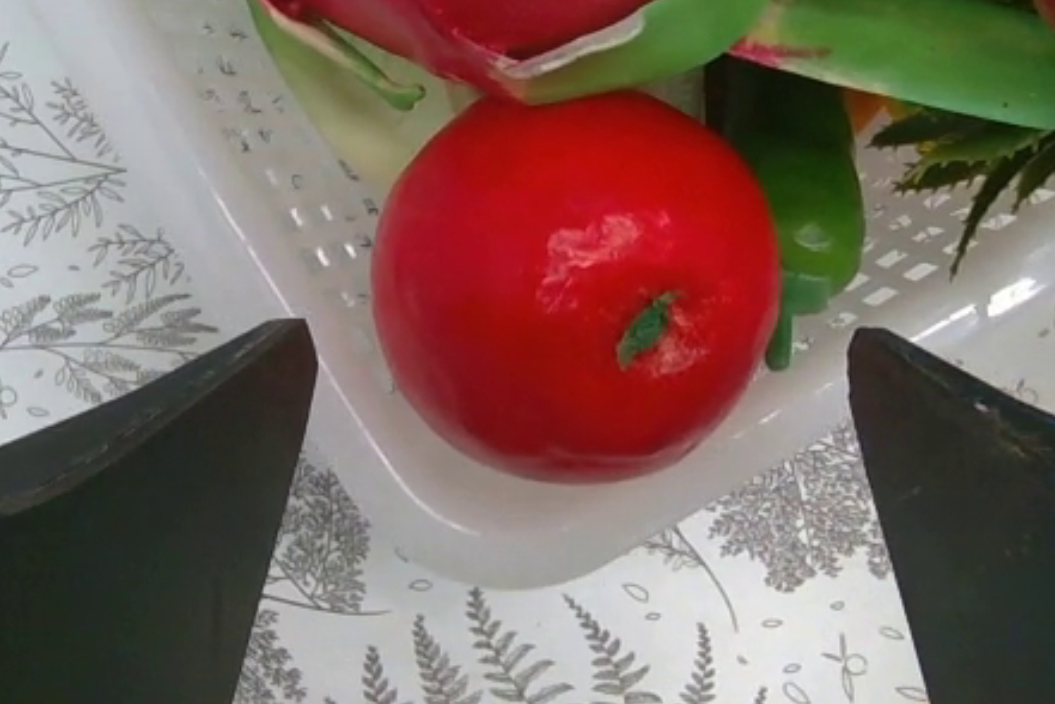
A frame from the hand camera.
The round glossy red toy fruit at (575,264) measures 73 mm across.
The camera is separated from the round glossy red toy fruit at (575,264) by 151 mm.
